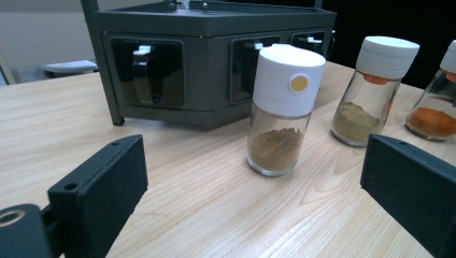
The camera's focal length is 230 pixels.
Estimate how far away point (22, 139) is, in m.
0.270
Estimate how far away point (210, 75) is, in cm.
27.2
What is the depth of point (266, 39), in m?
0.296
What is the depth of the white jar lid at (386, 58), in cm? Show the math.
Real size ≈ 4.5 cm
Edge pixels: (382, 77), (392, 38)
Apparent size = sqrt((392 - 382)^2 + (77 - 38)^2) = 40 px
Depth = focal length * real size / apparent size = 230 * 4.5 / 40 = 25.9 cm
